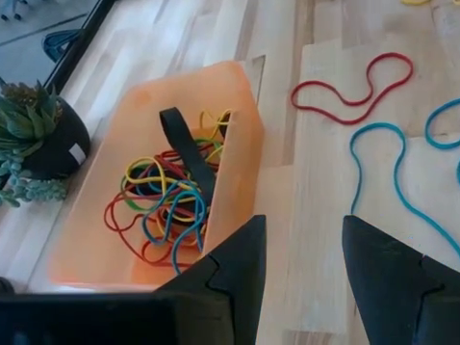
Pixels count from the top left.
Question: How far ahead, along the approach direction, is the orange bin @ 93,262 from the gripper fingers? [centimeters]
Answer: 11.4

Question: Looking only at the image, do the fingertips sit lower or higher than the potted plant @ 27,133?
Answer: lower

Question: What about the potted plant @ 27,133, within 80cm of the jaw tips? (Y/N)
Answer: Y

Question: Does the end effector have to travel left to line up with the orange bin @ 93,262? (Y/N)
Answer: Y

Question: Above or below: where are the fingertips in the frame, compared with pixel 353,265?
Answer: above

